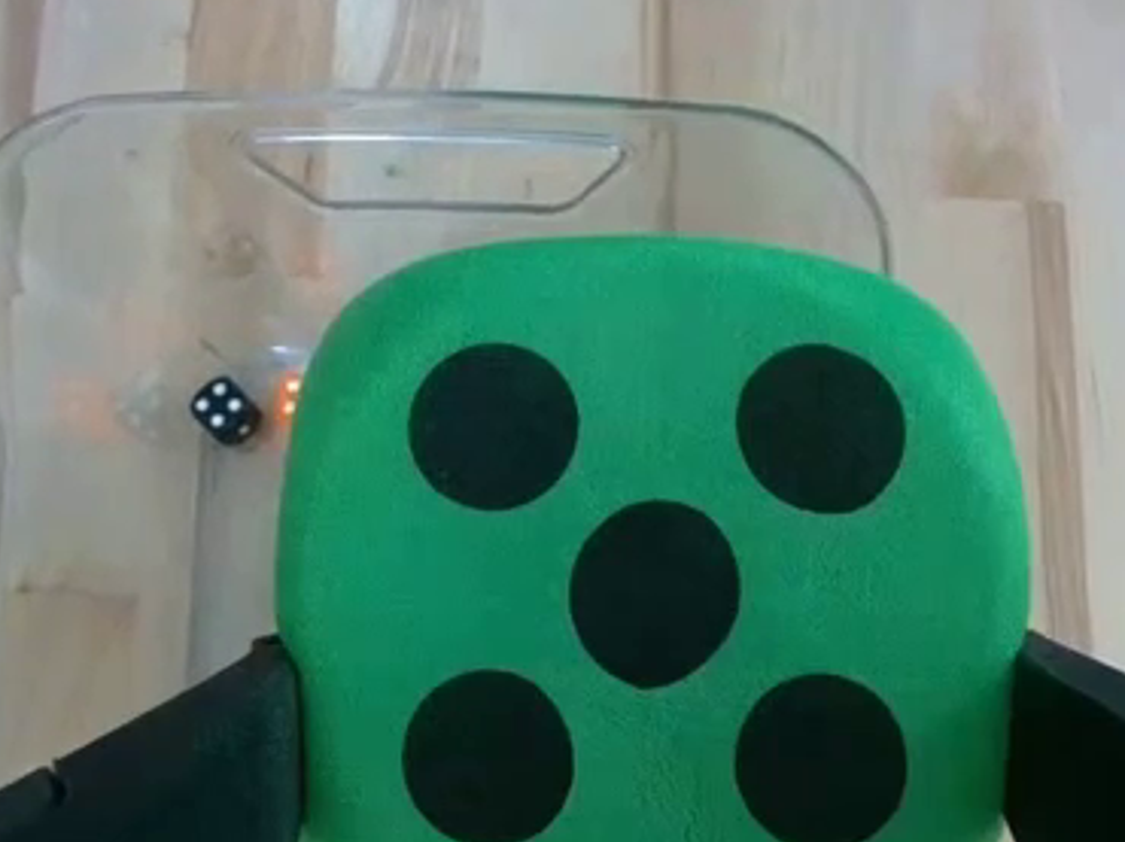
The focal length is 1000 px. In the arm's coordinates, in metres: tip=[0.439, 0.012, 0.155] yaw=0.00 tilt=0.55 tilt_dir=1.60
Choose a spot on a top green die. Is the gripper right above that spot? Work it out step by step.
Top green die: pixel (655, 603)
Where the gripper would land: (669, 698)
Gap right in the image ≈ -0.002 m
Gap up in the image ≈ 0.009 m
Image right, in the arm's axes = (cos(yaw), sin(yaw)) = (cos(0.00), sin(0.00)) = (1.000, 0.000)
Image up, in the arm's axes = (-sin(yaw), cos(yaw)) = (0.000, 1.000)
Move = gap right × image right + gap up × image up = -0.002 × (1.000, 0.000) + 0.009 × (0.000, 1.000) = (-0.002, 0.009) m
Target = tip + move = (0.439, 0.012) + (-0.002, 0.009) = (0.437, 0.021) m
Distance to move = √((-0.002)² + 0.009²) = 0.009 m
Lined up (within 0.02 m)? 0.009 < 0.02, so yes
